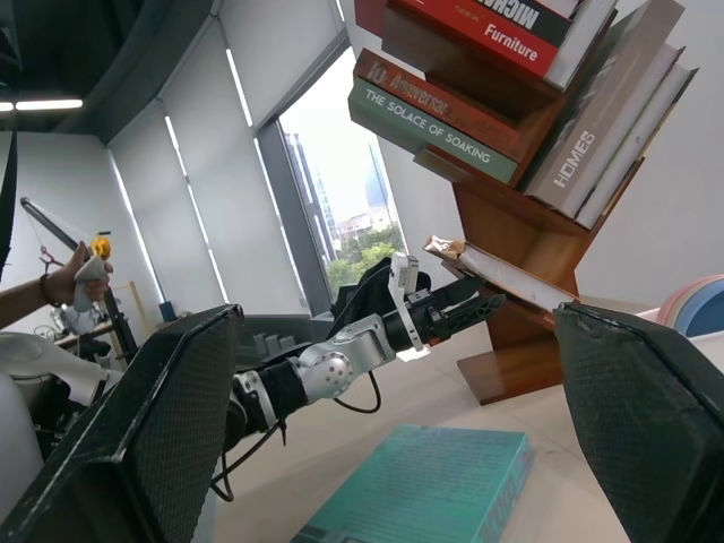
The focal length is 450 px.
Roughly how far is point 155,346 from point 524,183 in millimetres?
564

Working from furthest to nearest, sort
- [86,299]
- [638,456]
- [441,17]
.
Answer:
[86,299] > [441,17] > [638,456]

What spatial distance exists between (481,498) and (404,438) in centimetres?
15.0

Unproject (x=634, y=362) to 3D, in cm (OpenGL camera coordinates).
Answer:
(4.5, -1.4, -7.2)

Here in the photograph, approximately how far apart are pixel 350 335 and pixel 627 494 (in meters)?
0.466

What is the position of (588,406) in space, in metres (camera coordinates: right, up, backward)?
(0.045, -0.026, -0.085)

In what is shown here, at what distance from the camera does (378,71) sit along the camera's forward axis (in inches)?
20.32

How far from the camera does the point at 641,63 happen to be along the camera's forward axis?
1.620ft

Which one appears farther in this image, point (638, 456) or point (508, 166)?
point (508, 166)

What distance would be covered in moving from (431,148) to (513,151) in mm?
97

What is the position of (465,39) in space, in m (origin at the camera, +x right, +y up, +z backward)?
(0.124, 0.262, -0.500)

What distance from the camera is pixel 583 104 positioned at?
0.513 meters

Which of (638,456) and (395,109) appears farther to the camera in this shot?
(395,109)

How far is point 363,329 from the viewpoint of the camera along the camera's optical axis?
53.6 centimetres

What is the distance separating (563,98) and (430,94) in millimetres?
163

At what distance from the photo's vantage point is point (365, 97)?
1.734ft

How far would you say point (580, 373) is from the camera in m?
0.088

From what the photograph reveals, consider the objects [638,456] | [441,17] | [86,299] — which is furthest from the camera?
[86,299]

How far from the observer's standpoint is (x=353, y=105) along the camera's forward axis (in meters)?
0.550

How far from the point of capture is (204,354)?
0.080m

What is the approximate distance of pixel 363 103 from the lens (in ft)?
1.745
